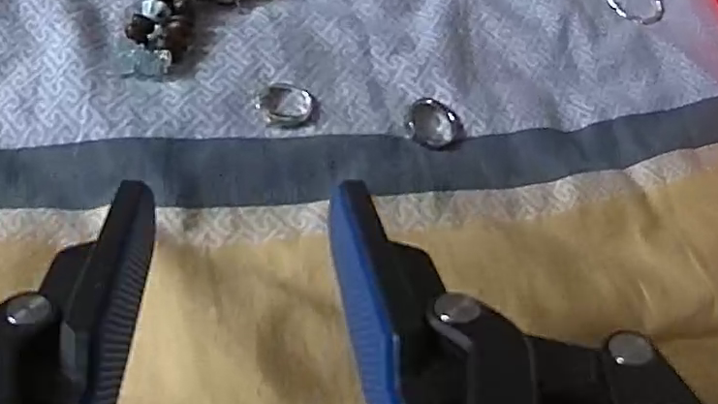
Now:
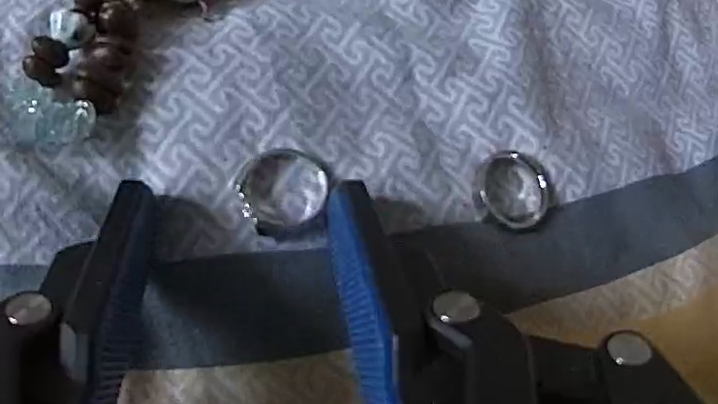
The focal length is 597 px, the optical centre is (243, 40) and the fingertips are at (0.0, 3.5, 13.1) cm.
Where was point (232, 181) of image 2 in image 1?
[254, 100]
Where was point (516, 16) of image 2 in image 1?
[445, 20]
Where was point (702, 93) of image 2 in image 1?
[593, 78]
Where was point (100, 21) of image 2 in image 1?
[174, 7]
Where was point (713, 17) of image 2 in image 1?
[611, 27]
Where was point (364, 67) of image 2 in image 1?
[338, 45]
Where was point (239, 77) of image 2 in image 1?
[259, 45]
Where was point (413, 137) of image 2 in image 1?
[367, 86]
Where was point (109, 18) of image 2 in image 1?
[180, 6]
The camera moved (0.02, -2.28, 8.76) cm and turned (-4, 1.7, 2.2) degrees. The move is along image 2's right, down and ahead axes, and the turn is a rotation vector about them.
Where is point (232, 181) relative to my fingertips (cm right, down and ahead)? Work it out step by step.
In image 1: (254, 100)
Lens distortion: small
Without the rotation = (254, 100) rotated by (4, -1.7, -2.2) degrees = (238, 58)
Parallax in y = 58 - 181 = -123 px
Pixels from centre = 58 - 40 = 18 px
Depth = (focal length * move down - pixels from centre * move ahead) / parallax = (597 * (-2.28) - 18 * 8.76) / (-123) = (-1361.16 - 157.68) / (-123) = -1518.84 / (-123) = 12.3 cm
Right of the camera = (x - centre x) * depth / focal length = (232 - 243) * 12.3 / 597 = -0.2 cm
Down from the camera = (y - centre y) * depth / focal length = (181 - 40) * 12.3 / 597 = 2.9 cm
From the fingertips = (right, down, depth) - fingertips = (-0.2, 2.9, 12.3) - (0.0, 3.5, 13.1) = (-0.2, -0.6, -0.8) cm
If I closed now, would that point be between the fingertips? yes
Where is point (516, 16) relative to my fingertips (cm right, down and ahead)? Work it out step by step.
In image 1: (445, 20)
Lens distortion: too large to triangulate
Estimated depth ≈ 16.3 cm
Right of the camera ≈ 8.1 cm
Down from the camera ≈ -0.7 cm
From the fingertips = (right, down, depth) - fingertips = (8.1, -0.7, 16.3) - (0.0, 3.5, 13.1) = (8.1, -4.2, 3.2) cm
If I closed now, would that point be between the fingertips? no
